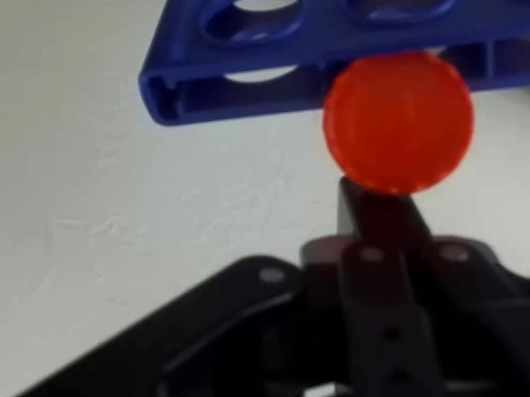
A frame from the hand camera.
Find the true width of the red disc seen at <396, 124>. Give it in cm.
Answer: 3.1
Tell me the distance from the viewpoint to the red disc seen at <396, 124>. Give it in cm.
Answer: 15.2
